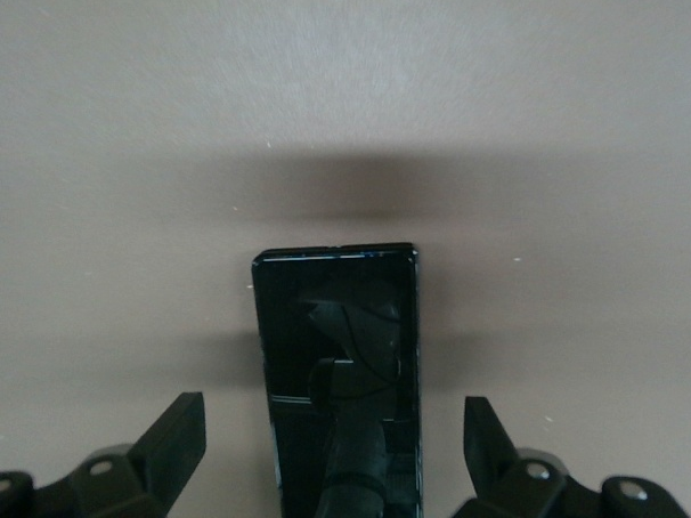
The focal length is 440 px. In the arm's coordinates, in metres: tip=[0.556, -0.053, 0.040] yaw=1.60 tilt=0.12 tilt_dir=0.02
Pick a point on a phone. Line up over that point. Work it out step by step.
Phone: pixel (336, 358)
Going straight down, the gripper lands at: (342, 361)
Error right in the picture ≈ -0.003 m
Error up in the picture ≈ 0.001 m
Picture right, in the arm's axes = (cos(yaw), sin(yaw)) = (cos(1.60), sin(1.60)) = (-0.029, 1.000)
Picture up, in the arm's axes = (-sin(yaw), cos(yaw)) = (-1.000, -0.029)
Move = error right × picture right + error up × picture up = -0.003 × (-0.029, 1.000) + 0.001 × (-1.000, -0.029) = (-0.001, -0.003) m
New position = tip + move = (0.556, -0.053) + (-0.001, -0.003) = (0.555, -0.056) m
Length of the move = √((-0.001)² + (-0.003)²) = 0.003 m
Lined up to begin with (within 0.02 m)? 0.003 < 0.02, so yes
